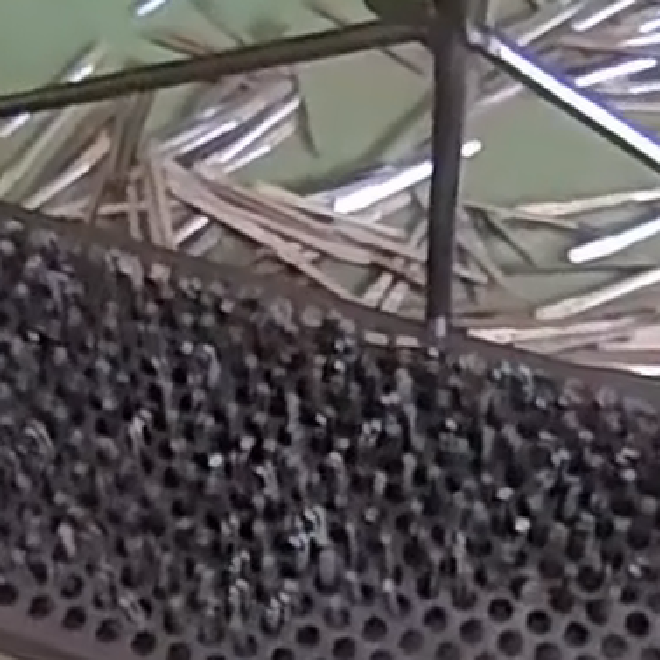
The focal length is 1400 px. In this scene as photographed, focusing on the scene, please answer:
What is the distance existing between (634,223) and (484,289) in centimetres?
7.1

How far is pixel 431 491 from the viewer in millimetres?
453

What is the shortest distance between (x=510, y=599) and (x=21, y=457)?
6.37 inches

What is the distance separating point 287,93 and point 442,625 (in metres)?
0.270

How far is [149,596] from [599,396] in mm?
158

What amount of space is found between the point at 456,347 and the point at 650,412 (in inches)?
2.64

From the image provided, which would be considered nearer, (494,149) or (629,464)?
(629,464)

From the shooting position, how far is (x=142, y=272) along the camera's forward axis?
0.492 meters

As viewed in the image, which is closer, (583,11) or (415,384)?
(415,384)

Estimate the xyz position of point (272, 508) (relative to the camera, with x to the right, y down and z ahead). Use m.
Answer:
(-0.018, 0.056, 0.451)

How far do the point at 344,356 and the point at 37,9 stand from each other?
29.0 cm

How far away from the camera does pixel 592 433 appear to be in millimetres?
457

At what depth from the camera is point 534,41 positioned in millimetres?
627

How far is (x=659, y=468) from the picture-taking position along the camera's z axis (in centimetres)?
45.3

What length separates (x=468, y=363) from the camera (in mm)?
470

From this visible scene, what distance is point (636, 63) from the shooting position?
62.3 centimetres

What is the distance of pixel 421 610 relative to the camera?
1.459ft

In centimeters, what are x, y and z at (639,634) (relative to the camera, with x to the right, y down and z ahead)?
(9.5, 9.2, 43.9)

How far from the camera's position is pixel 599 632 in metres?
0.441

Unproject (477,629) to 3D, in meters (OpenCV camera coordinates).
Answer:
(0.045, 0.091, 0.443)

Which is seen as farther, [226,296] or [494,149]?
[494,149]
